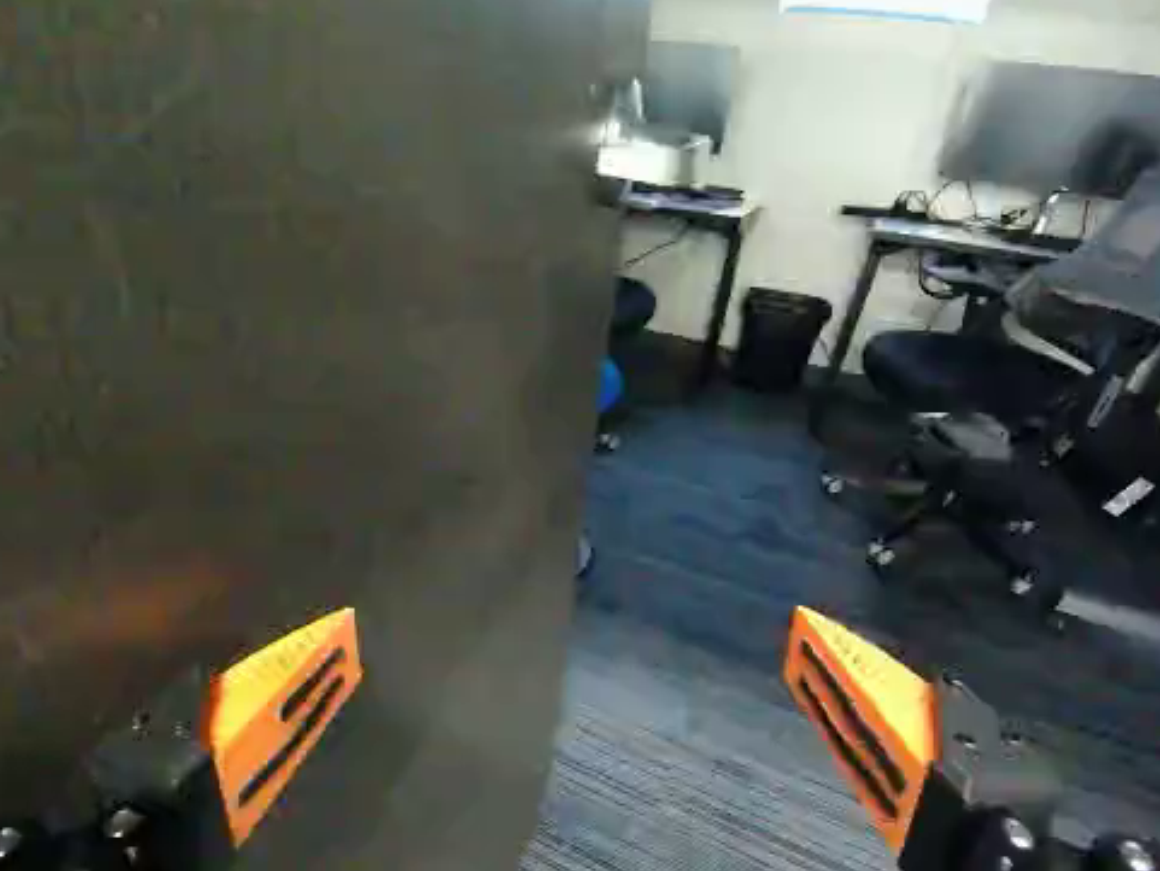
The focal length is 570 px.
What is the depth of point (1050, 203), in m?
2.057
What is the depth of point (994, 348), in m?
1.619
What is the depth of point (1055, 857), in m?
0.102
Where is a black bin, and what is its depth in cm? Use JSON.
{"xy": [782, 324], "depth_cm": 250.2}
